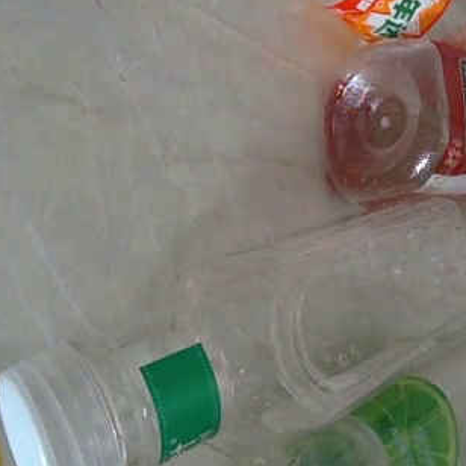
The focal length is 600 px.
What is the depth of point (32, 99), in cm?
18.8
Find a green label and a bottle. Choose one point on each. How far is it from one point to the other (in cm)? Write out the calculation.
Green label: pixel (182, 382), depth ≈ 15.5 cm
Bottle: pixel (300, 324), depth ≈ 17.2 cm
Difference in the image plane ≈ 3.3 cm
Depth difference = 17.2 - 15.5 = 1.7 cm
Total distance = √(difference in the image plane² + depth difference²) = √(3.3² + 1.7²) = 3.7 cm
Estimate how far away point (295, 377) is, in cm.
17.0
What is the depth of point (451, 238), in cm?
21.8
